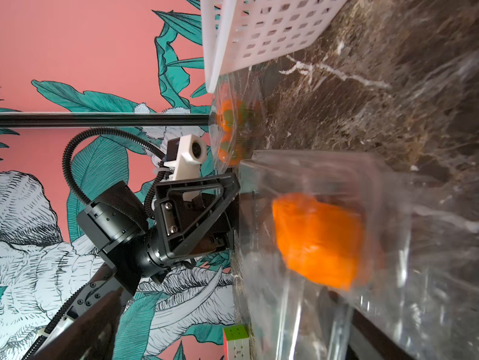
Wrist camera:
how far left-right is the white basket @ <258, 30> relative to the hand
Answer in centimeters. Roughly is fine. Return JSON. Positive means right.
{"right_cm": 3}
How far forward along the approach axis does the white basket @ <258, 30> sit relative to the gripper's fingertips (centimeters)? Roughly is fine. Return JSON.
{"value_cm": 12}
